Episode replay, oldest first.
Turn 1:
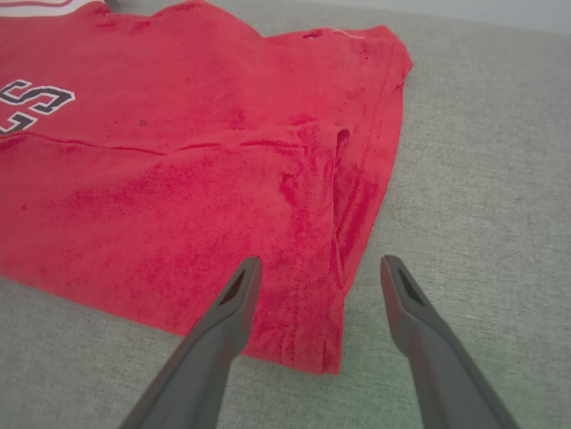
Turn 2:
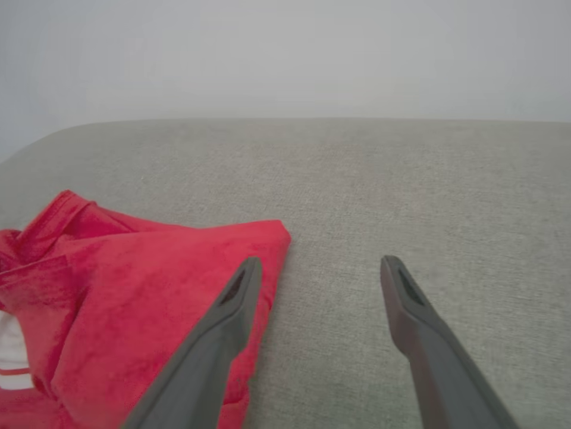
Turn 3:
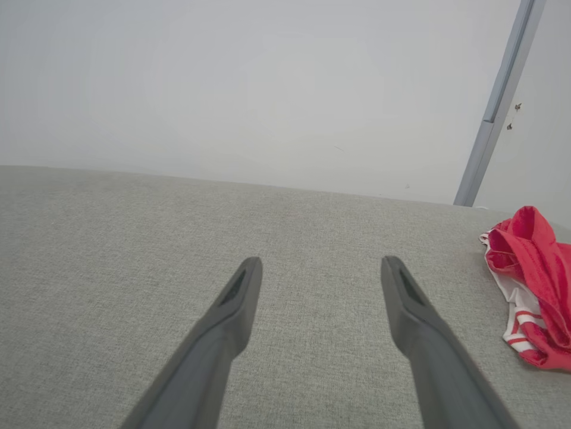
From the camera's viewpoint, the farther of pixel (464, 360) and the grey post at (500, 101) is the grey post at (500, 101).
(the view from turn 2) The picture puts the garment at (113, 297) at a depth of 7.0 inches.
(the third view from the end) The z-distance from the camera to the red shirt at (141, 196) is 6.7 inches.
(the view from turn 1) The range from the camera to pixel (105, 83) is 8.9 inches.
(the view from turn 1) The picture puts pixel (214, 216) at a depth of 6.3 inches.
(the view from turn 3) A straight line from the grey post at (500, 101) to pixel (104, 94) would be 29.9 inches long.
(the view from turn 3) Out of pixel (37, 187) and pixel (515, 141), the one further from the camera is pixel (515, 141).
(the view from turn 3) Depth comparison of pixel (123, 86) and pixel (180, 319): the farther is pixel (123, 86).
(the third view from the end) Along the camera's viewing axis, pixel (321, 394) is 5.2 inches out.
